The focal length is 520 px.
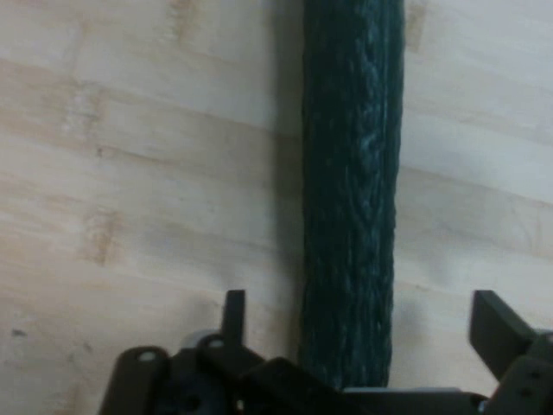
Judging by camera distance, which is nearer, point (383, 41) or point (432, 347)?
point (383, 41)

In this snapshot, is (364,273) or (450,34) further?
(450,34)

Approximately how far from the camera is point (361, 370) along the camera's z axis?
0.621 feet

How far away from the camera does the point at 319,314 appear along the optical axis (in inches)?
7.58

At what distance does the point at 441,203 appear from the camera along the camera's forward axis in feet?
0.74

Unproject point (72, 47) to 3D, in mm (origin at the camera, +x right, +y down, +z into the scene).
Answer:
(-83, -65, 214)

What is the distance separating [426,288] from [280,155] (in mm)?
85

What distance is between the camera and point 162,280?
0.22 m

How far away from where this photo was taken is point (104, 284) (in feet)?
0.70

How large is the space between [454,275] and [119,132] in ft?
0.50

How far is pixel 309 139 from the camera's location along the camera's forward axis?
197mm

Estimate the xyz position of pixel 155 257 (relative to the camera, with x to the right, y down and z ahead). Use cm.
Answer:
(-5.0, 2.1, 21.6)

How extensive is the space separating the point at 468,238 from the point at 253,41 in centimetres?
12.4

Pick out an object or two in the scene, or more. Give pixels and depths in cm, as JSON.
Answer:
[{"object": "dark green cucumber", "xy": [352, 200], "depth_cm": 18.9}]

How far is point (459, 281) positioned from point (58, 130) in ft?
0.59

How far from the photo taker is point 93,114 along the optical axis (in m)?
0.21

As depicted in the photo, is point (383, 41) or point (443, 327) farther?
point (443, 327)

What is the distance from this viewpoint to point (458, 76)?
22.7 cm
